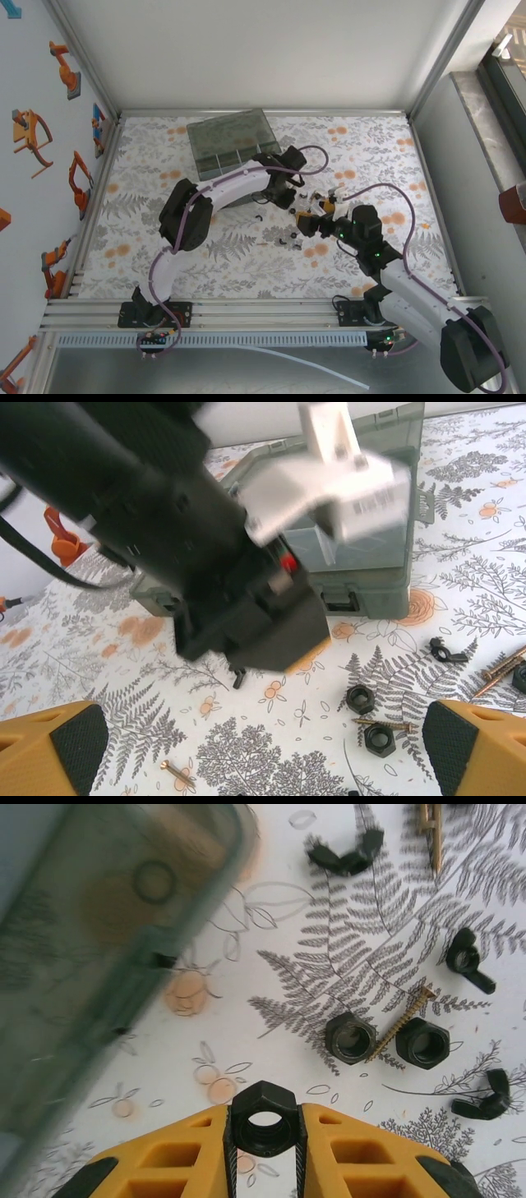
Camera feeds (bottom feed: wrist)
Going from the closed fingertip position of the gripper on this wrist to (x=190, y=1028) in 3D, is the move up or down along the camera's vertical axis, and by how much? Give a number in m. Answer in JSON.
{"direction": "up", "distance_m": 0.024}

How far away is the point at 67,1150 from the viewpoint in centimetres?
14.1

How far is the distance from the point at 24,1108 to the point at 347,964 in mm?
147

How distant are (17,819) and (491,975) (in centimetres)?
18.7

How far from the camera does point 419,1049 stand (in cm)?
13.2

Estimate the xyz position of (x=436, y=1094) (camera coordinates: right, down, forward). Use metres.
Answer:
(0.077, 0.041, 0.141)

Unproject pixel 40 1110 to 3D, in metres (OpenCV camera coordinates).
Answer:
(-0.092, 0.046, 0.135)

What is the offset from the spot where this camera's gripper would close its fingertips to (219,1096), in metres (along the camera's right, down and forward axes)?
(-0.019, 0.005, 0.044)

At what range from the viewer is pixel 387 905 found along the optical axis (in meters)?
0.12

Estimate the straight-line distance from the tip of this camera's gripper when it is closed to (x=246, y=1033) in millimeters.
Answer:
45

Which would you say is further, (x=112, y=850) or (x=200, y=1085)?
(x=200, y=1085)

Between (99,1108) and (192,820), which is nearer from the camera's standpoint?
(192,820)

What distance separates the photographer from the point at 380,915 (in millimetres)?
124

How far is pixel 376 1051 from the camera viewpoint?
0.433 ft

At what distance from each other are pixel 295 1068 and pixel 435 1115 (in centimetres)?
6.7

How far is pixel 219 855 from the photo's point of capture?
11.7 centimetres

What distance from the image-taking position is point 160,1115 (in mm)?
139

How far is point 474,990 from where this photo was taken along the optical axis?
0.13 m

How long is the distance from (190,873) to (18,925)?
0.07 metres

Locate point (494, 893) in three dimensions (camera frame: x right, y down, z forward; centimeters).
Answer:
(9.1, -4.2, 12.4)

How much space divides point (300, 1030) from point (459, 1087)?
0.249ft

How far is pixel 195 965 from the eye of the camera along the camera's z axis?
0.414 feet

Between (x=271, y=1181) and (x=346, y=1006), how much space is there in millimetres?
88

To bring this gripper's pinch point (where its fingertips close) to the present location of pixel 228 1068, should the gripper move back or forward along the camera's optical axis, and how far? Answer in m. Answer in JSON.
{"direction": "forward", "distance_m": 0.042}
